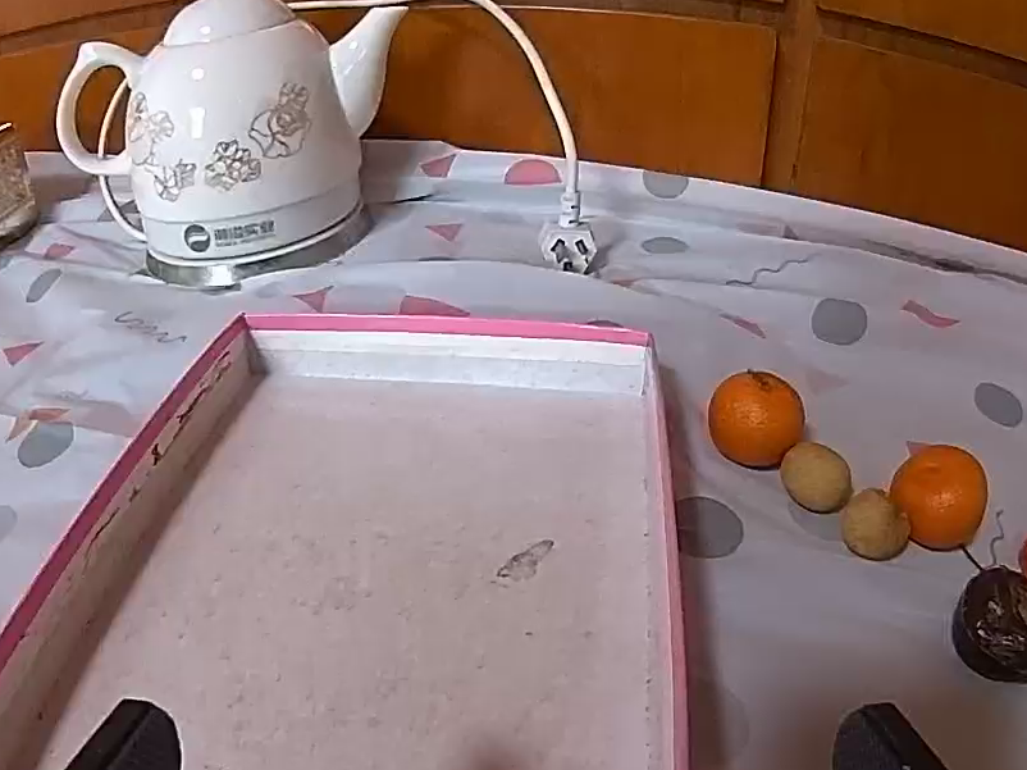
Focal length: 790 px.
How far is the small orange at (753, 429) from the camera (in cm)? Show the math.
True size ≈ 3.7 cm
Opposite edges: (749, 465), (762, 371)
Size in the image = √((762 − 749)² + (465 − 371)²) = 95 px
Depth = focal length × true size / size in the image = 790 × 3.7 / 95 = 30.8 cm
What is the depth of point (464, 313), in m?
0.38
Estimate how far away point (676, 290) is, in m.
0.40
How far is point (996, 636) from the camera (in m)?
0.22
